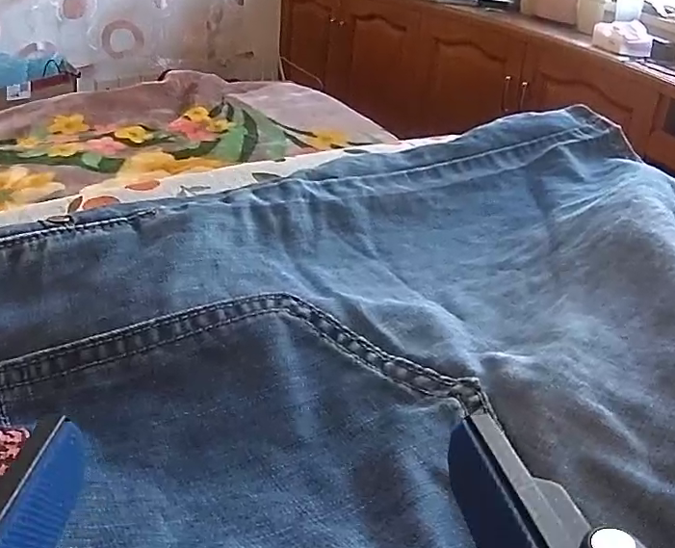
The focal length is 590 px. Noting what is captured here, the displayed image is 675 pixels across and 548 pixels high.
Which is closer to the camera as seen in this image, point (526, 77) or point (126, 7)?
point (526, 77)

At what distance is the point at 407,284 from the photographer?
0.775 feet

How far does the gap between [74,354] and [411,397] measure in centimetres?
10.4

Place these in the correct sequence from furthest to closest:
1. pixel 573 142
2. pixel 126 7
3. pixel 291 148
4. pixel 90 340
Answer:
pixel 126 7 → pixel 291 148 → pixel 573 142 → pixel 90 340

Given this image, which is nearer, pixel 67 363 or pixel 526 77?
pixel 67 363

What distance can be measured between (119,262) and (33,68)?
1700 millimetres

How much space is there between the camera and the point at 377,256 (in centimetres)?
24.9

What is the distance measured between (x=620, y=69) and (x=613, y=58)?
0.03m

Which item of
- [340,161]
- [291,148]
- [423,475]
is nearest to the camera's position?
[423,475]

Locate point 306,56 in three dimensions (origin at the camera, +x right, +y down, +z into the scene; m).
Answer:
(-0.097, -0.775, 2.017)

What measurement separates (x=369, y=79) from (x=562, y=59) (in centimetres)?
70.5

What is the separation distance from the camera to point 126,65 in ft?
5.87

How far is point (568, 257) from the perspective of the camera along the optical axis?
236mm

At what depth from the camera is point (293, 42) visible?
204.3 centimetres

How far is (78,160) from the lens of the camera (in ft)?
3.06

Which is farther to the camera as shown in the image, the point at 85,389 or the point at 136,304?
the point at 136,304

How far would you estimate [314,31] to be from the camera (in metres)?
1.94

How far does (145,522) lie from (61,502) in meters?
0.05

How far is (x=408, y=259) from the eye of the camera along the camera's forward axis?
252 mm

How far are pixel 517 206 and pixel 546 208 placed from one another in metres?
0.02

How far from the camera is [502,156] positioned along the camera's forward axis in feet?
1.09

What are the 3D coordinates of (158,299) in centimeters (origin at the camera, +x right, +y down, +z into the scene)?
(-5.9, 0.8, 19.0)

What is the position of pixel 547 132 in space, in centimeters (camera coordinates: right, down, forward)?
(13.7, -9.0, 35.9)
